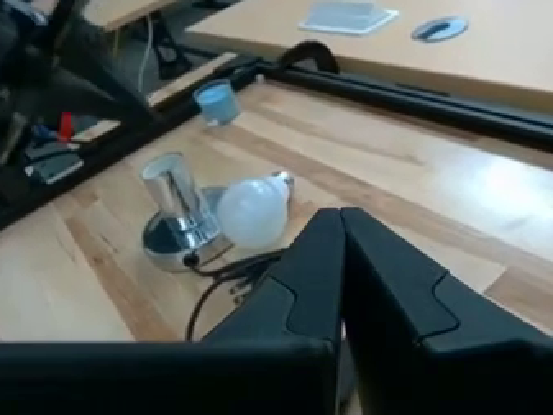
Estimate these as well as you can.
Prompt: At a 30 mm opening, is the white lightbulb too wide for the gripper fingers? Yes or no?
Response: yes

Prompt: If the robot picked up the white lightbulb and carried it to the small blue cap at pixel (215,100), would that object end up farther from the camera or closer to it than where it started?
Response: farther

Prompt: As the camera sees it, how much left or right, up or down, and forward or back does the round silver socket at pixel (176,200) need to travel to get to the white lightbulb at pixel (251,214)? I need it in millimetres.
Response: right by 67 mm, then down by 7 mm, then back by 29 mm

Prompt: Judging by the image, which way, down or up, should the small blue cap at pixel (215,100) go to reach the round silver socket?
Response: down

